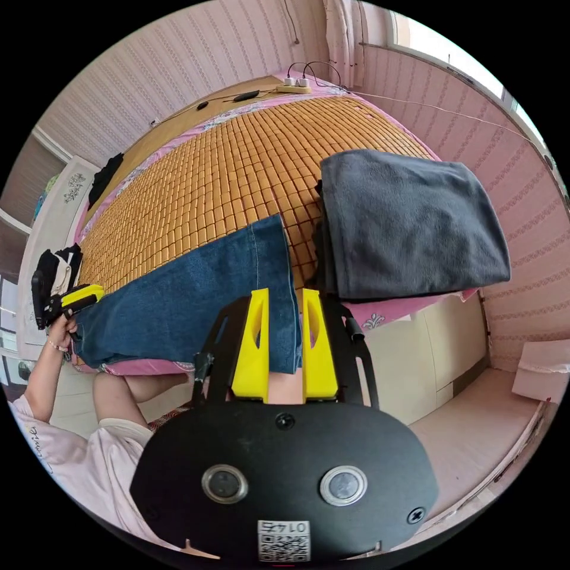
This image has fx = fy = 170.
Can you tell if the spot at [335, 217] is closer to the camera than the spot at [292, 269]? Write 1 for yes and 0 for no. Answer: 1
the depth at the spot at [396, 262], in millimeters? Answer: 200
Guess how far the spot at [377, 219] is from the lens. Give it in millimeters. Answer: 197
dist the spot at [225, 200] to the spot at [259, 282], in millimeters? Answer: 253
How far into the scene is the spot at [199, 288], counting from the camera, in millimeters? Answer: 334
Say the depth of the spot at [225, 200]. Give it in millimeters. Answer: 382
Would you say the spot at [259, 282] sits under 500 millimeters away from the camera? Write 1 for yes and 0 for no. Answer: 1
